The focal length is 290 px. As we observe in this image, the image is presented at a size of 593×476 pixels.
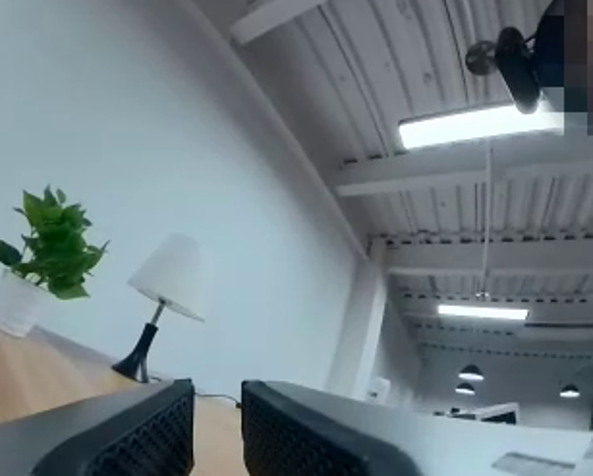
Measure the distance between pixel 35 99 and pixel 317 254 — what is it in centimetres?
236.3

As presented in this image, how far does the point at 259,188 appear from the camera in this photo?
6.637 ft

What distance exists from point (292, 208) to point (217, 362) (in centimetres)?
128.9

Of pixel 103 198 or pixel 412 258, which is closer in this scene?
pixel 103 198

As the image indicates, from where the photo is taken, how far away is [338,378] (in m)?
2.994

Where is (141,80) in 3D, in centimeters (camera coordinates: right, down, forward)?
(-75.6, -82.9, 123.8)

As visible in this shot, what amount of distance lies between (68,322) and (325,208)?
2.297 m

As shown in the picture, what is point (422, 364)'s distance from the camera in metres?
4.404

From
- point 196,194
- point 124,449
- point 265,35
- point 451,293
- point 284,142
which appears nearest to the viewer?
point 124,449

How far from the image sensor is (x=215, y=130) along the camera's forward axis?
5.493ft

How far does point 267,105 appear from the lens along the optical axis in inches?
78.83

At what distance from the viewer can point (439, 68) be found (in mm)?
1911

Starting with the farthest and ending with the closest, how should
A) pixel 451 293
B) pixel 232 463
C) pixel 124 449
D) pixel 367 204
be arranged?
pixel 451 293, pixel 367 204, pixel 232 463, pixel 124 449

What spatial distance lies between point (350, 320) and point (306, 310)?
883mm

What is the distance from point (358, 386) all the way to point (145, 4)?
3640 mm

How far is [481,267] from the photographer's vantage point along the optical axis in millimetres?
3254

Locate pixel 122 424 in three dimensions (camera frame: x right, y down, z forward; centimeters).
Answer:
(-4.2, 5.0, 5.9)

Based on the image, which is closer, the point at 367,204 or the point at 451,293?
the point at 367,204

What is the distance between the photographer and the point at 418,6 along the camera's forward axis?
5.169ft

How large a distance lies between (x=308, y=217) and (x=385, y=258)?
1.600 m

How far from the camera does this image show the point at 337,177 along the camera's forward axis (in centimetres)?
284.0

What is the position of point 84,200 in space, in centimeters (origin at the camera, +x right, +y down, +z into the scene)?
(-90.6, -16.3, 103.1)

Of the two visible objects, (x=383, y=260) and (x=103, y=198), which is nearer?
(x=103, y=198)
